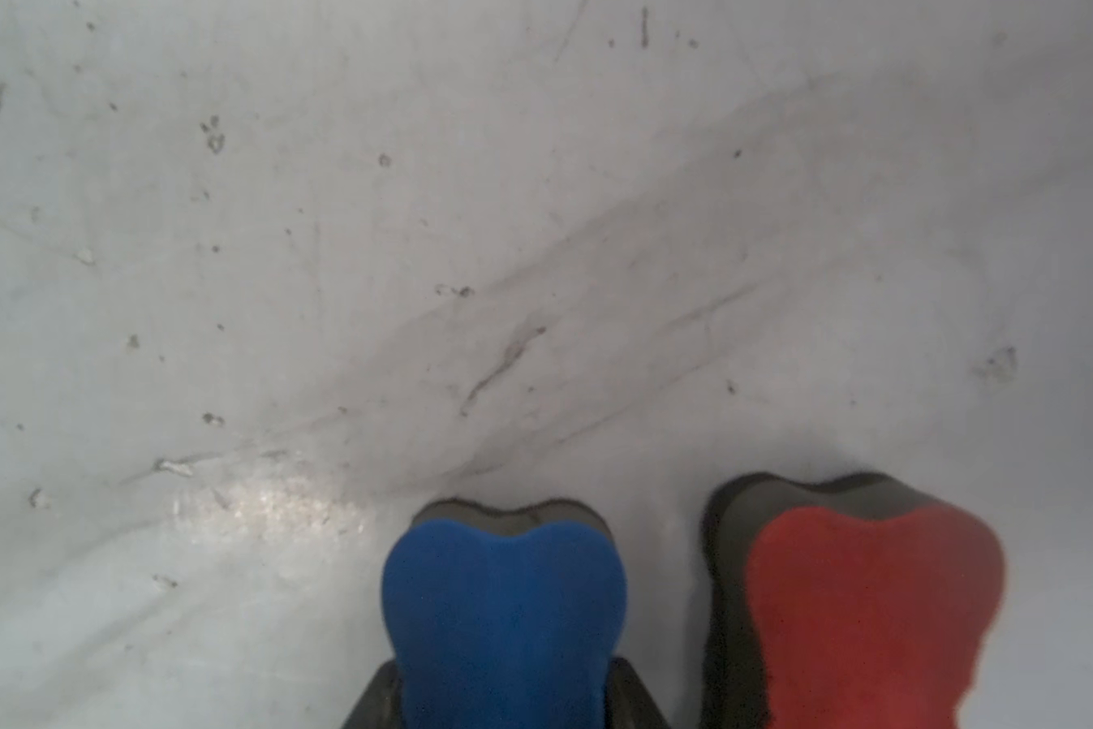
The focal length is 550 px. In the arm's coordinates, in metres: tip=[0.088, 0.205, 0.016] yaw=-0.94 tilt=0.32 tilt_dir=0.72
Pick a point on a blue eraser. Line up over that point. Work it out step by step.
Blue eraser: pixel (505, 598)
Going straight down, the gripper lands at: (508, 689)
Offset right in the image ≈ -0.001 m
Offset up in the image ≈ 0.023 m
Image right, in the arm's axes = (cos(yaw), sin(yaw)) = (cos(-0.94), sin(-0.94)) = (0.590, -0.808)
Image up, in the arm's axes = (-sin(yaw), cos(yaw)) = (0.808, 0.590)
Move = offset right × image right + offset up × image up = -0.001 × (0.590, -0.808) + 0.023 × (0.808, 0.590) = (0.018, 0.014) m
New position = tip + move = (0.088, 0.205) + (0.018, 0.014) = (0.106, 0.219) m
Distance to move = √(0.018² + 0.014²) = 0.023 m
Lined up before moving (within 0.02 m)? 0.023 ≥ 0.02, so no
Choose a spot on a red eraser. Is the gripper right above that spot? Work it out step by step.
Red eraser: pixel (860, 649)
Going straight down, the gripper lands at: (508, 689)
Offset right in the image ≈ 0.050 m
Offset up in the image ≈ 0.016 m
Image right, in the arm's axes = (cos(yaw), sin(yaw)) = (cos(-0.94), sin(-0.94)) = (0.590, -0.808)
Image up, in the arm's axes = (-sin(yaw), cos(yaw)) = (0.808, 0.590)
Move = offset right × image right + offset up × image up = 0.050 × (0.590, -0.808) + 0.016 × (0.808, 0.590) = (0.042, -0.031) m
New position = tip + move = (0.088, 0.205) + (0.042, -0.031) = (0.130, 0.174) m
Distance to move = √(0.042² + (-0.031)²) = 0.052 m
Lined up (within 0.02 m)? 0.052 ≥ 0.02, so no
